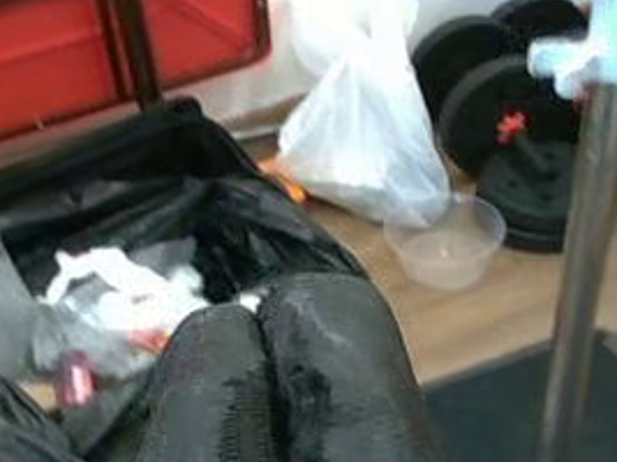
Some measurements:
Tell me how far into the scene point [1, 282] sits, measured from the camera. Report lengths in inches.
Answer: 40.4 in.
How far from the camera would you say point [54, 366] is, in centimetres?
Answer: Somewhere near 104.2 cm.
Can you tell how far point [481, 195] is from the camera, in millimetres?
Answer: I'd estimate 1405 mm.
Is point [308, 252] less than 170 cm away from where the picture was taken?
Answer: yep
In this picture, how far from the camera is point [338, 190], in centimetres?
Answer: 142.7 cm, roughly.
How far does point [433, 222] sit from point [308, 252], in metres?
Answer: Estimated: 0.407 m.
